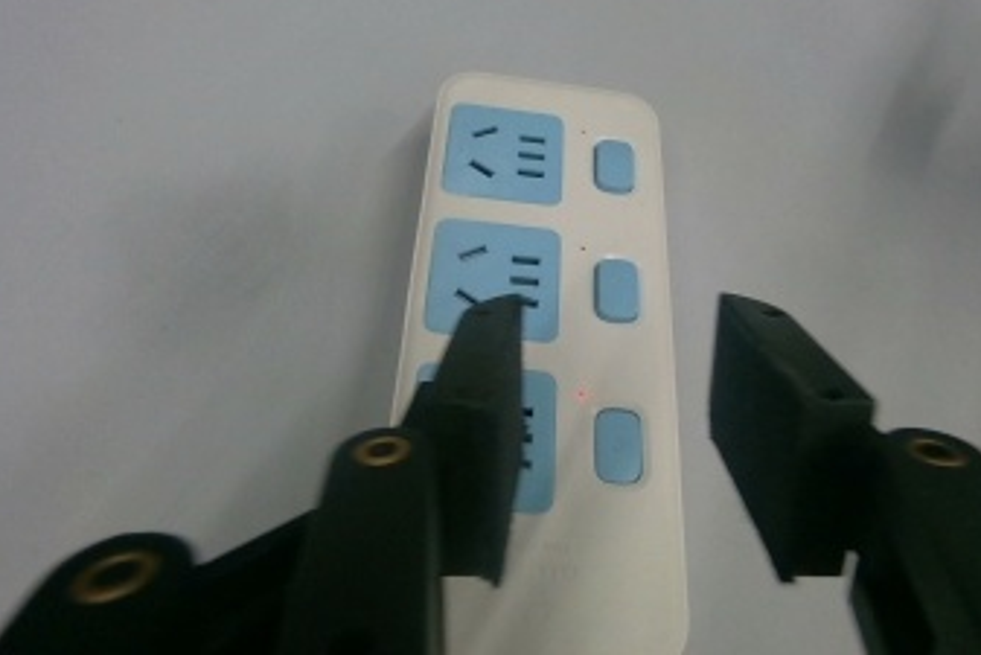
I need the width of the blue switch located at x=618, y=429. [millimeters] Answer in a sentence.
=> The width across the blue switch located at x=618, y=429 works out to 11 mm.
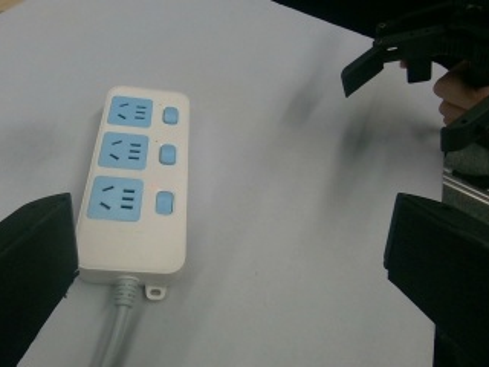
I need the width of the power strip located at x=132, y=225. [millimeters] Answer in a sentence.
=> The width across the power strip located at x=132, y=225 works out to 68 mm.
